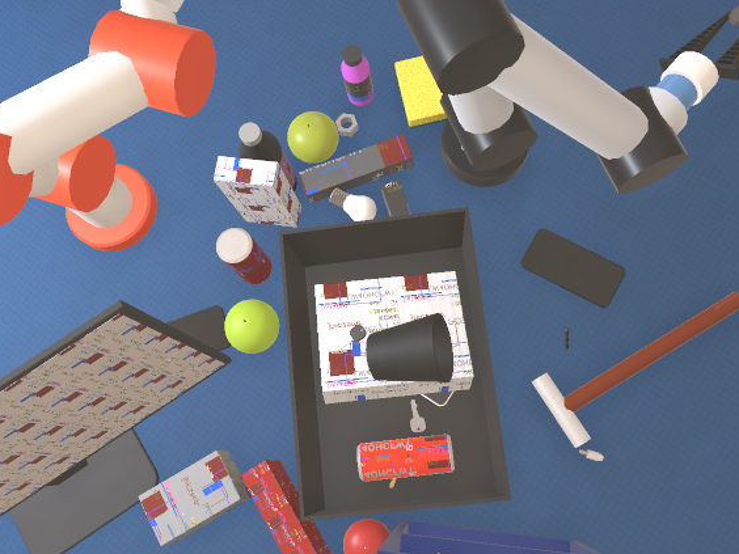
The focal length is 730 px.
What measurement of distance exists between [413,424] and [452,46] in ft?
1.826

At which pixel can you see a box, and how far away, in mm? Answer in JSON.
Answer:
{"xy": [380, 313], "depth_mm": 1031}

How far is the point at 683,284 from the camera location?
1100 millimetres

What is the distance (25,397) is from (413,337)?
1.446ft

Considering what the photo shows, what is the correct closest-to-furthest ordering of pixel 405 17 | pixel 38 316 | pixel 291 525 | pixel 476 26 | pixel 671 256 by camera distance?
pixel 476 26 → pixel 405 17 → pixel 291 525 → pixel 671 256 → pixel 38 316

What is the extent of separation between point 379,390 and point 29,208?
0.690 m

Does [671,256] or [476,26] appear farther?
[671,256]

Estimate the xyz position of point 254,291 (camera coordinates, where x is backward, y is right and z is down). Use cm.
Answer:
(-116.2, -18.2, 2.3)

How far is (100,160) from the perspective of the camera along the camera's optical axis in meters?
1.028

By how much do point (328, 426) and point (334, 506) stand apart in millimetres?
115

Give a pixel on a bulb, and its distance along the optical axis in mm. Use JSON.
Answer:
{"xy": [354, 204], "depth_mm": 1139}

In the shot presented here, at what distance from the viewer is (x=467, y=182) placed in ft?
3.823

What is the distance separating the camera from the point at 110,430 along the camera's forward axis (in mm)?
995

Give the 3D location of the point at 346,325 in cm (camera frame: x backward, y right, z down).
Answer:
(-102.3, -3.2, 6.8)

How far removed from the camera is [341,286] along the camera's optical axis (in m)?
1.053

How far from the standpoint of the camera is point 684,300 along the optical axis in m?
1.094

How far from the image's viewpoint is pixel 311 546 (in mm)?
968

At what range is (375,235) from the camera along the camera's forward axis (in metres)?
1.043

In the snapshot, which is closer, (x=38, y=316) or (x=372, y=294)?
(x=372, y=294)
